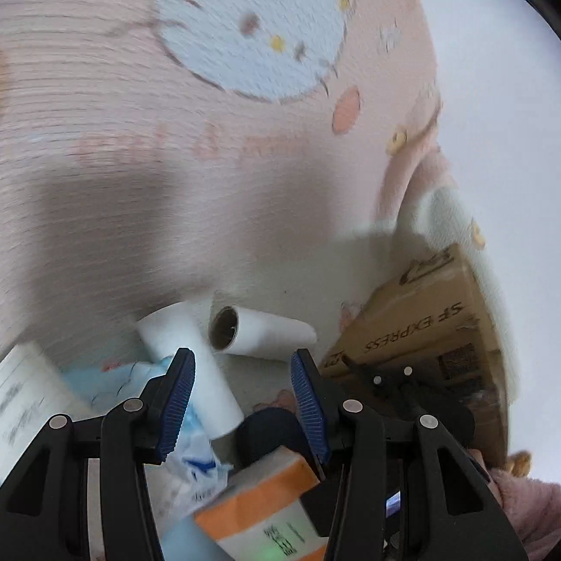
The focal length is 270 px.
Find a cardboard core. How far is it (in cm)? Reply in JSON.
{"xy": [261, 332], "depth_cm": 22.4}
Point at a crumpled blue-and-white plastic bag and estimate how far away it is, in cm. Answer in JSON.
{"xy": [115, 380], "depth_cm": 13.9}
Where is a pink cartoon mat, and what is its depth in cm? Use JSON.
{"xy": [123, 173], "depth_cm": 13.1}
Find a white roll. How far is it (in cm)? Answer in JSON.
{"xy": [212, 392], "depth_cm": 17.4}
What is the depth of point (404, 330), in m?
0.217
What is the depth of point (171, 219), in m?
0.176
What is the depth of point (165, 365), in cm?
16.0
